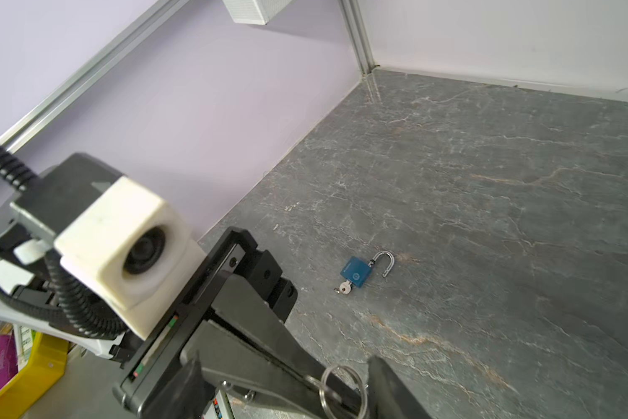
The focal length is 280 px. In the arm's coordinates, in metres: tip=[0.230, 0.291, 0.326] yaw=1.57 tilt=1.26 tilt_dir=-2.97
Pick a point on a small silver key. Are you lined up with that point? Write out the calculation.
Small silver key: at (344, 289)
Where the gripper would land if lowered vertically: (322, 397)
Gap right in the image ≈ -0.057 m (measured parallel to the ground, though from here the point appears right of the landing spot)
Gap up in the image ≈ 0.193 m
Image right, in the arm's axes = (cos(yaw), sin(yaw)) = (cos(1.57), sin(1.57)) = (0.001, 1.000)
Image up, in the arm's axes = (-sin(yaw), cos(yaw)) = (-1.000, 0.001)
Move = gap right * image right + gap up * image up = -0.057 * (0.001, 1.000) + 0.193 * (-1.000, 0.001) = (-0.193, -0.057) m
Goal = tip + move = (0.230, 0.291) + (-0.193, -0.057) = (0.037, 0.234) m
Length of the move = sqrt((-0.193)^2 + (-0.057)^2) = 0.201 m
Lined up (within 0.02 m)? 0.201 >= 0.02, so no
